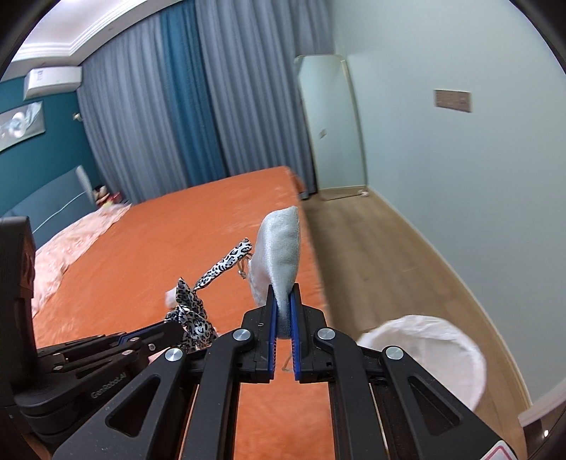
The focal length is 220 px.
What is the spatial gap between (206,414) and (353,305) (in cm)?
106.5

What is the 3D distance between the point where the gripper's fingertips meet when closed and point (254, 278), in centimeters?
2.7

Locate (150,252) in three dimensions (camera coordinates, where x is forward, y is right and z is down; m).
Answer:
(0.838, -0.585, 0.067)

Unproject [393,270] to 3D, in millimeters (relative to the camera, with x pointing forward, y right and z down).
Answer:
(1138, 629, 192)

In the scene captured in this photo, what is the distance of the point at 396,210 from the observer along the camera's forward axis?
1541 millimetres

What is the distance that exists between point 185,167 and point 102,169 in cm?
113.9

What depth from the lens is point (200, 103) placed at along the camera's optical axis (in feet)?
5.263

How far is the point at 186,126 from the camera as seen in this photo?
1716 millimetres

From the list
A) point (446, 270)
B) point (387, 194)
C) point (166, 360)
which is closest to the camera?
point (166, 360)

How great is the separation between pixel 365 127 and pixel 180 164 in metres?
1.761

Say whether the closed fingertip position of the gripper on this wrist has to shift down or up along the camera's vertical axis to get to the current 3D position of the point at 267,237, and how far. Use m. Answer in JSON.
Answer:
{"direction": "up", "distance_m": 0.036}

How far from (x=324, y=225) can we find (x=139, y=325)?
1432 millimetres

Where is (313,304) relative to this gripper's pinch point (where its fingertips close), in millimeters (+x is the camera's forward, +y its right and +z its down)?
(362, 67, 120)

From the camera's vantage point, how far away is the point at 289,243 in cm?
12.8

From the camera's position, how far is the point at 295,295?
0.108 m

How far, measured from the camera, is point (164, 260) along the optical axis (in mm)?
753

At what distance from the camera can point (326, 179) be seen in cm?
206.6

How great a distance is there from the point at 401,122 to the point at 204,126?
160.2 cm

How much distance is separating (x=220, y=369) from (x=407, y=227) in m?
1.585

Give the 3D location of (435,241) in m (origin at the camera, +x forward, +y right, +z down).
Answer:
(1.077, 0.894, 0.025)

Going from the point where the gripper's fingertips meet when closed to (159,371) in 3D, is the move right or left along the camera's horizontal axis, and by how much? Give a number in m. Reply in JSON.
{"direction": "left", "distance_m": 0.043}

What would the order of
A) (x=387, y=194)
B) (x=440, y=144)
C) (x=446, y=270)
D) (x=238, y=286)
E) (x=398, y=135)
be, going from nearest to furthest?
(x=238, y=286), (x=440, y=144), (x=446, y=270), (x=398, y=135), (x=387, y=194)

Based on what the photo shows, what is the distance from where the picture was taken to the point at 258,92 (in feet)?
5.325

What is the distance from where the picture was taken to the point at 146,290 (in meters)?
0.619

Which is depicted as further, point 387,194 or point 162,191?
point 162,191

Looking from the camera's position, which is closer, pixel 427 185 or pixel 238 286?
pixel 238 286

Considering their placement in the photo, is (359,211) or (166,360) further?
(359,211)
